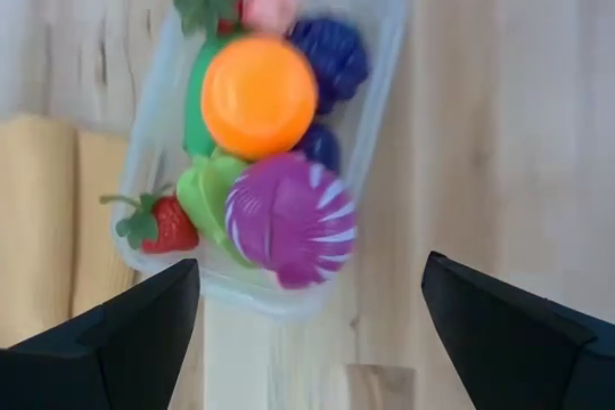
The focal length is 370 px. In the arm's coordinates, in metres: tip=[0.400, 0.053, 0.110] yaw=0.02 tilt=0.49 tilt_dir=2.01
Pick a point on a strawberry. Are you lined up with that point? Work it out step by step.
Strawberry: pixel (158, 229)
Spot straight below the gripper: (319, 267)
Offset right in the picture: about -0.084 m
Offset up in the picture: about 0.016 m
Picture right, in the arm's axes = (cos(yaw), sin(yaw)) = (cos(0.02), sin(0.02)) = (1.000, 0.020)
Picture up, in the arm's axes = (-sin(yaw), cos(yaw)) = (-0.020, 1.000)
Move = offset right * picture right + offset up * picture up = -0.084 * (1.000, 0.020) + 0.016 * (-0.020, 1.000) = (-0.084, 0.014) m
New position = tip + move = (0.400, 0.053) + (-0.084, 0.014) = (0.316, 0.067) m
Length of the move = sqrt((-0.084)^2 + 0.014^2) = 0.085 m
Lined up (within 0.02 m)? 0.085 >= 0.02, so no
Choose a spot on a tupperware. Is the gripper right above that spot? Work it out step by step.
Tupperware: pixel (244, 286)
Spot straight below the gripper: (319, 267)
Offset right in the picture: about -0.057 m
Offset up in the picture: about -0.018 m
Picture right, in the arm's axes = (cos(yaw), sin(yaw)) = (cos(0.02), sin(0.02)) = (1.000, 0.020)
Picture up, in the arm's axes = (-sin(yaw), cos(yaw)) = (-0.020, 1.000)
Move = offset right * picture right + offset up * picture up = -0.057 * (1.000, 0.020) + (-0.018) * (-0.020, 1.000) = (-0.057, -0.019) m
New position = tip + move = (0.400, 0.053) + (-0.057, -0.019) = (0.343, 0.034) m
Length of the move = sqrt((-0.057)^2 + (-0.019)^2) = 0.060 m
Lined up (within 0.02 m)? 0.060 >= 0.02, so no
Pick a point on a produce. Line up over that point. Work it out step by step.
Produce: pixel (289, 206)
Spot straight below the gripper: (319, 267)
Offset right in the picture: about -0.011 m
Offset up in the picture: about 0.022 m
Picture right, in the arm's axes = (cos(yaw), sin(yaw)) = (cos(0.02), sin(0.02)) = (1.000, 0.020)
Picture up, in the arm's axes = (-sin(yaw), cos(yaw)) = (-0.020, 1.000)
Move = offset right * picture right + offset up * picture up = -0.011 * (1.000, 0.020) + 0.022 * (-0.020, 1.000) = (-0.011, 0.022) m
New position = tip + move = (0.400, 0.053) + (-0.011, 0.022) = (0.389, 0.075) m
Length of the move = sqrt((-0.011)^2 + 0.022^2) = 0.025 m
Lined up before the move (within 0.02 m)? 0.025 >= 0.02, so no
